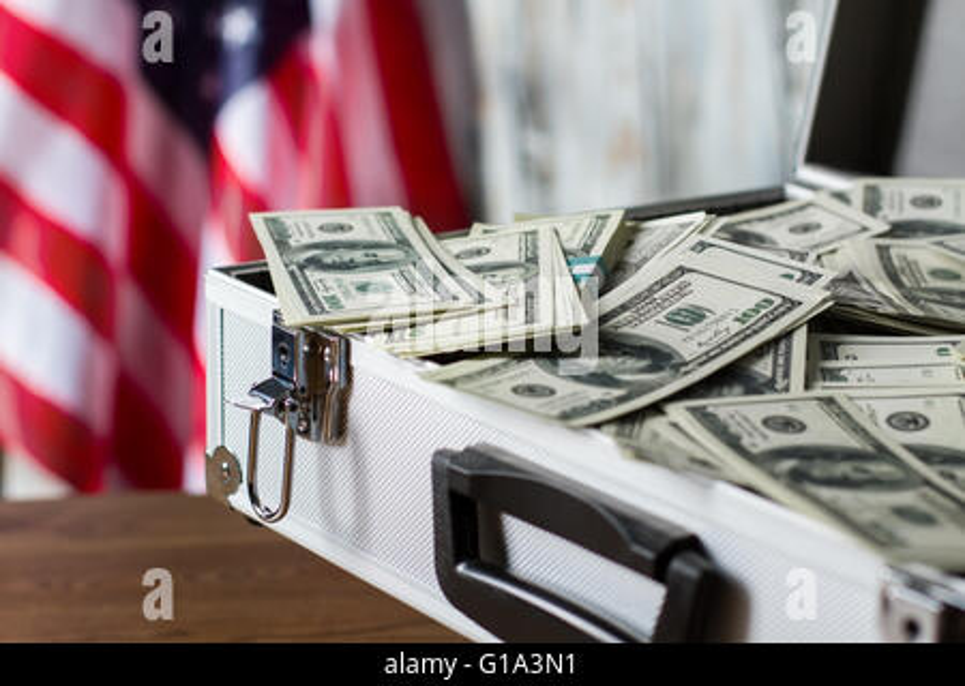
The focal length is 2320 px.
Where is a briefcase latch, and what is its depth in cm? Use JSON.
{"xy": [299, 401], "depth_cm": 82.9}
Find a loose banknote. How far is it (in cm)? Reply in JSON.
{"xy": [646, 344], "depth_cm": 80.6}
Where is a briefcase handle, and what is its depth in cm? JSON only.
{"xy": [573, 526], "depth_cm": 72.6}
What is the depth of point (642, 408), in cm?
75.4
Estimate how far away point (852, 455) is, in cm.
72.4
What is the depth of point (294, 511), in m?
0.863
